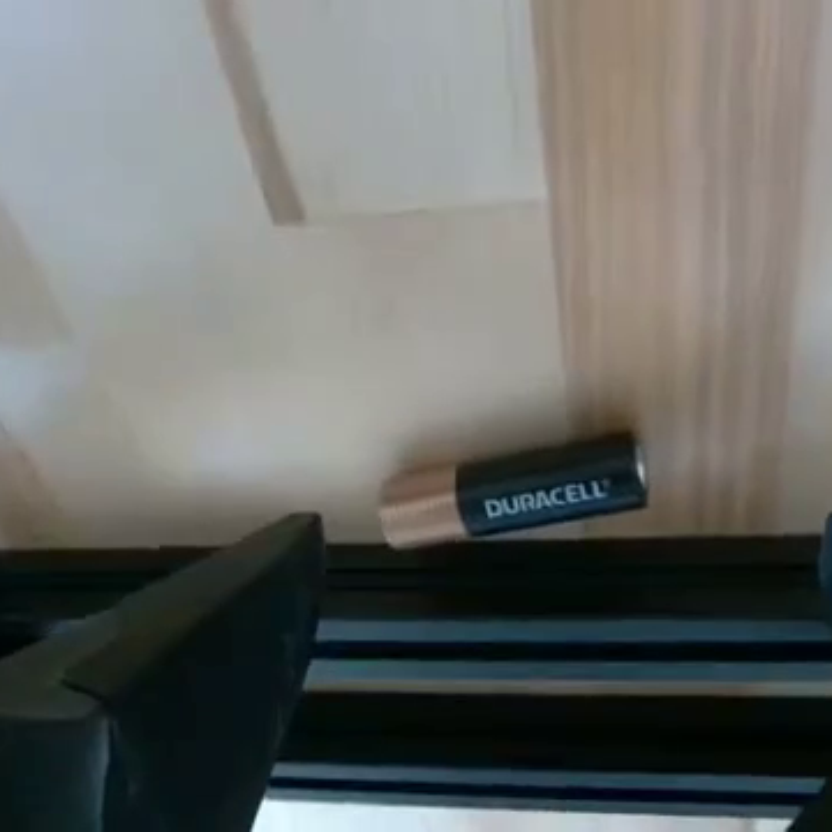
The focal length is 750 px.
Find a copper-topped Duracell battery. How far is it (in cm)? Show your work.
Location: (576, 481)
Endpoints: (382, 515), (644, 468)
Size in pixels = √((644 − 382)² + (515 − 468)²) = 266 px
Actual size ≈ 5.1 cm
Depth = focal length × actual size / size in pixels = 750 × 5.1 / 266 = 14.4 cm
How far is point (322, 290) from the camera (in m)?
0.123
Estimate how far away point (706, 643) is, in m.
0.144
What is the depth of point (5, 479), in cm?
16.2
